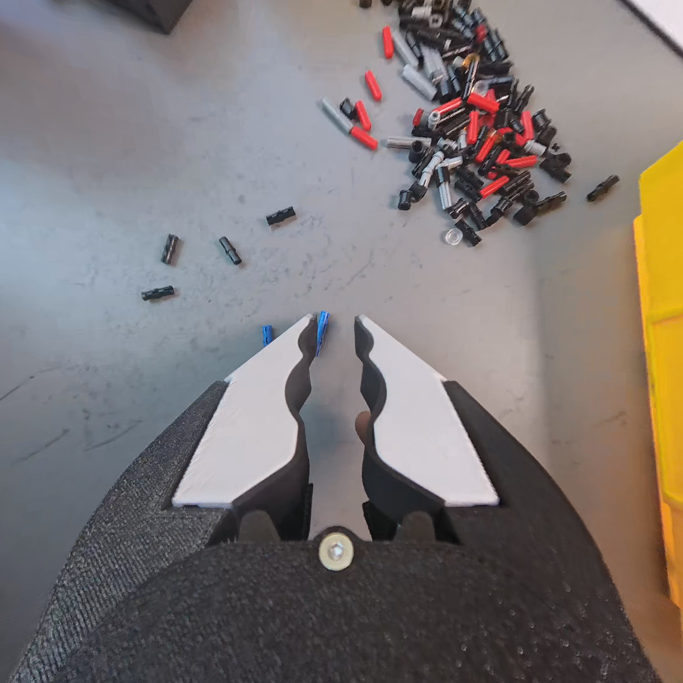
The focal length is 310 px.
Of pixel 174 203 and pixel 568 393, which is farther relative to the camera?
pixel 174 203

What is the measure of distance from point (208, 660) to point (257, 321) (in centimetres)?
14.5

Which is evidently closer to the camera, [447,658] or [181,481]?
[447,658]

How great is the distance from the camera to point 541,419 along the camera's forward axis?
158 millimetres

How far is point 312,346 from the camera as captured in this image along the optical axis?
0.401ft

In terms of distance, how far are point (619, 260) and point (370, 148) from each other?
144 mm

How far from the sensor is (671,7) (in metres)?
0.172

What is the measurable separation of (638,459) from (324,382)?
16.0 cm

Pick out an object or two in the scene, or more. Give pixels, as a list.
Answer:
- blue pin (322, 332)

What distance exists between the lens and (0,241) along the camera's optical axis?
18.2 centimetres

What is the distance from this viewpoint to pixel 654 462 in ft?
0.501

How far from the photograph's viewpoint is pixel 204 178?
180mm

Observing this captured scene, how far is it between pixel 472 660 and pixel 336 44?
0.843ft

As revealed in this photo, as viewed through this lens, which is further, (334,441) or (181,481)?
(334,441)

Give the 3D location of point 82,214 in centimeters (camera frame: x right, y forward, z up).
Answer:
(-15.0, 18.2, 7.3)

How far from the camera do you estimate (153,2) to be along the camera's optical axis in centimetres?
17.4

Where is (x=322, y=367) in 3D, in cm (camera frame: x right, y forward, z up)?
(-1.0, 16.7, -1.4)

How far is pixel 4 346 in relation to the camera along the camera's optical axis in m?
0.176
